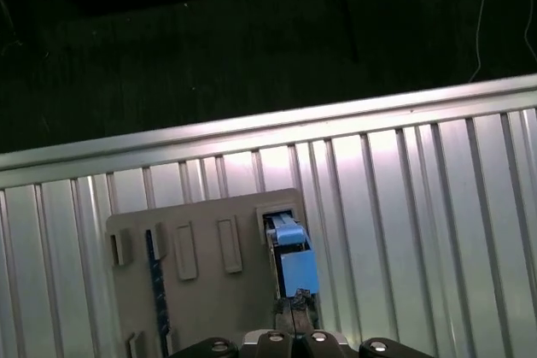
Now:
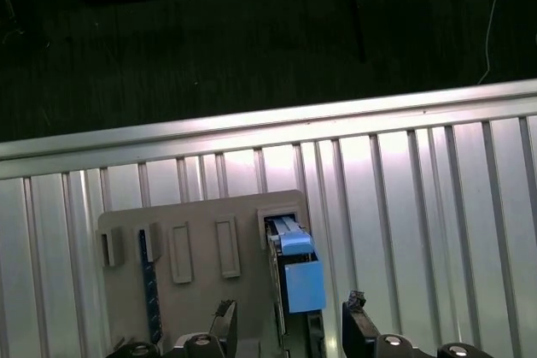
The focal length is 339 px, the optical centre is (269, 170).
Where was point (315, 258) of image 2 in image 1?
[308, 247]
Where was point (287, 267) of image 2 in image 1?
[283, 256]
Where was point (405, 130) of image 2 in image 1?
[394, 128]
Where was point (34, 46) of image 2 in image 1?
[33, 57]
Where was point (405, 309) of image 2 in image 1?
[399, 298]
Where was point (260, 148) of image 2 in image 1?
[258, 150]
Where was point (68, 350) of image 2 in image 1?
[81, 346]
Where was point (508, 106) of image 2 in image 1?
[489, 103]
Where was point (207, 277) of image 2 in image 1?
[211, 273]
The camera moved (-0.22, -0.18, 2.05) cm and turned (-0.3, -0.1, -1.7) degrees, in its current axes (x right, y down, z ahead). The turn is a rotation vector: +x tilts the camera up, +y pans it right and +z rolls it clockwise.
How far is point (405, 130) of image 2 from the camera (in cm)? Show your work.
Match in image 1: (394, 128)
Lens distortion: small
With the camera's turn undone = (394, 128) rotated by (0.3, 0.1, 1.7) degrees = (396, 130)
Disparity in x = 396 − 405 = -9 px, too small to triangulate
Depth ≈ 34.9 cm
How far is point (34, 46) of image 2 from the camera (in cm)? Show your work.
Match in image 1: (33, 57)
Lens distortion: small
With the camera's turn undone = (33, 57) rotated by (0.3, 0.1, 1.7) degrees = (37, 48)
Disparity in x = 37 − 34 = 3 px, too small to triangulate
Depth ≈ 114.8 cm
